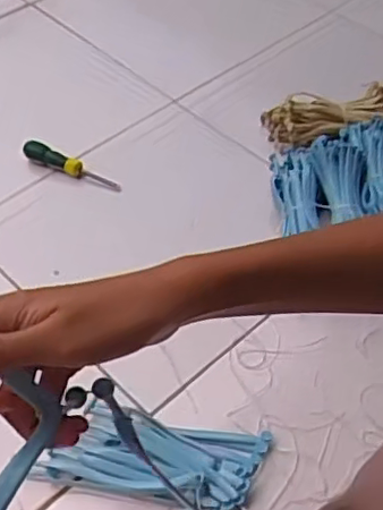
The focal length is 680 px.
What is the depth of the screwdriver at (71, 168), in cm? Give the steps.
Opposite edges: (22, 146), (121, 190)
Actual span across the line of sight ≈ 15.6 cm
Span in the image = sqrt((121 - 22)^2 + (190 - 146)^2) = 108 px
Depth = focal length * actual span / span in the image = 680 * 15.6 / 108 = 98.2 cm
